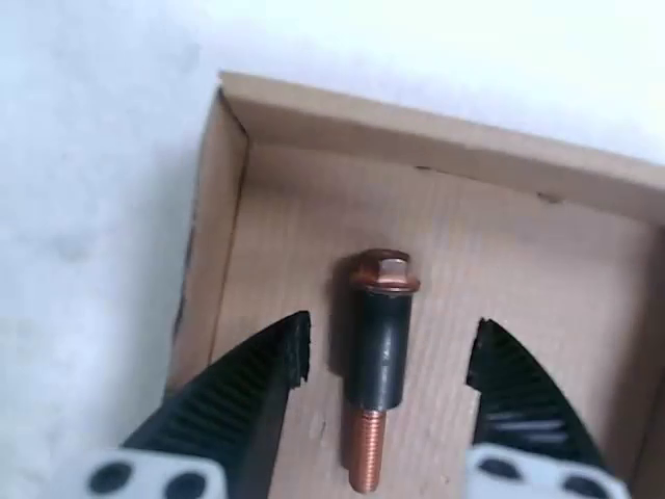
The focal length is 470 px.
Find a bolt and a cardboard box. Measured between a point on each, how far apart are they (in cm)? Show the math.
Bolt: at (384, 283), depth ≈ 13.2 cm
Cardboard box: at (530, 233), depth ≈ 14.4 cm
Gap in the image plane ≈ 4.8 cm
Depth gap = 14.4 − 13.2 = 1.2 cm
Straight-line distance = √(gap in the image plane² + depth gap²) = √(4.8² + 1.2²) = 4.9 cm
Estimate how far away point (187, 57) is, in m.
0.134
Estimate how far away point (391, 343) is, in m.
0.136
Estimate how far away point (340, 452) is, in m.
0.152
